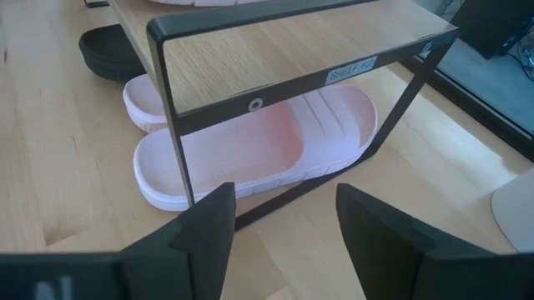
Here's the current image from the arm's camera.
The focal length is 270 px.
Prompt: Looking at the image, is the white pot seen at (x=516, y=207) situated on the gripper's left or right?
Response: Right.

Prompt: Robot, how far forward along the gripper's axis is the white pot seen at (x=516, y=207) from your fingertips?
Response: 12.2 cm.

